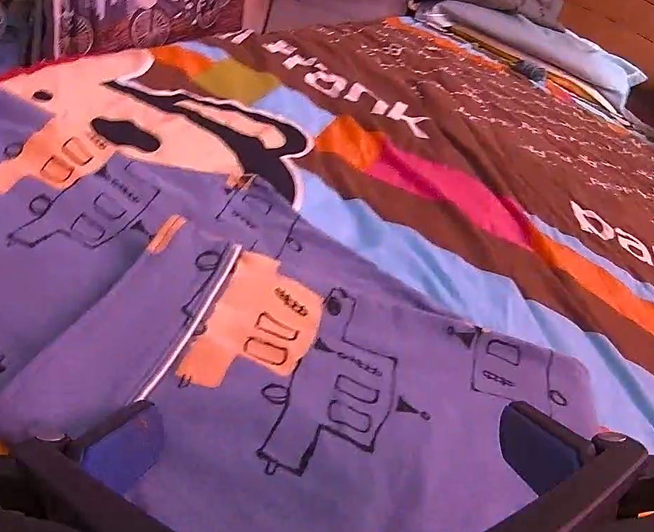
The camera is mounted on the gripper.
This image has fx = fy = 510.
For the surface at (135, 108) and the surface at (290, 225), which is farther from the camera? surface at (135, 108)
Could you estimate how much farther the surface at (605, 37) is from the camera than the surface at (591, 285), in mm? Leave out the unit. 1081
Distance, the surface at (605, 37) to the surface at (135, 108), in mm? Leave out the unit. 1679
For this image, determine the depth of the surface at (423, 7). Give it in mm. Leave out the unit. 1325
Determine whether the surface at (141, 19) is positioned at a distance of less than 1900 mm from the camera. Yes
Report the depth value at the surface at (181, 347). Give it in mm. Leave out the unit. 183
